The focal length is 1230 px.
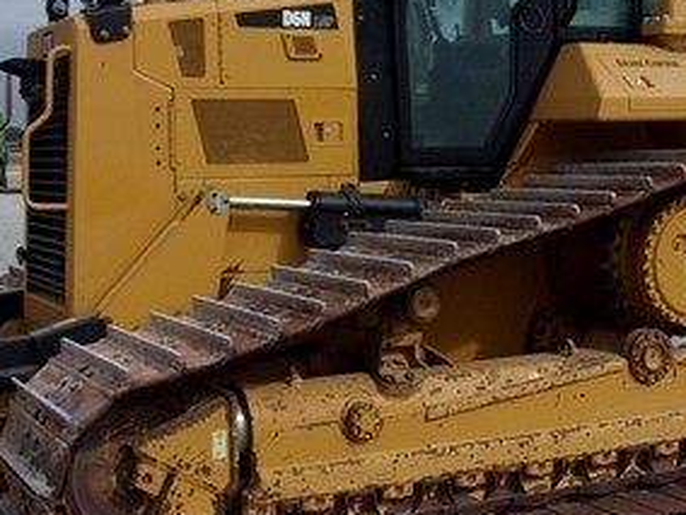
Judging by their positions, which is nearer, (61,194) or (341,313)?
(341,313)

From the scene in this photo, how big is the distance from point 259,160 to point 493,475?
5.56 ft

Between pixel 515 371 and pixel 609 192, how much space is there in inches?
33.7

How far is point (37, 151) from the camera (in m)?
5.60

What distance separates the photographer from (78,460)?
434 centimetres

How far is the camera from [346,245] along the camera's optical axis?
5.34 meters

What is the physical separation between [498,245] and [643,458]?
152 centimetres

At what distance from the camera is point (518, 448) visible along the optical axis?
5.24 meters

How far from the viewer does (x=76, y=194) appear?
5.16 meters

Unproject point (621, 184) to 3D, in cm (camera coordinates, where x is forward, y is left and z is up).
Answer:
(522, -116, 30)

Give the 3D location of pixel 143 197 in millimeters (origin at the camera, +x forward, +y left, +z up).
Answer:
(5260, 859, 260)

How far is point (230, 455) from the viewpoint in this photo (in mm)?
4636

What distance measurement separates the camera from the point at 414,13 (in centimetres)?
568

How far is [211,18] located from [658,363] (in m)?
2.53

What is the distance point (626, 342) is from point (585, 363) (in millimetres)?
283

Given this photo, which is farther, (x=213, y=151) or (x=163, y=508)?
(x=213, y=151)

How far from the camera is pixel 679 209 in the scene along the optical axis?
220 inches

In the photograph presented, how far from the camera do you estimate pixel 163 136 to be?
527 centimetres

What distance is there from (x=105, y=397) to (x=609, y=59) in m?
2.90

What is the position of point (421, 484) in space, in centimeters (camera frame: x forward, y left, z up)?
(506, -32, -93)
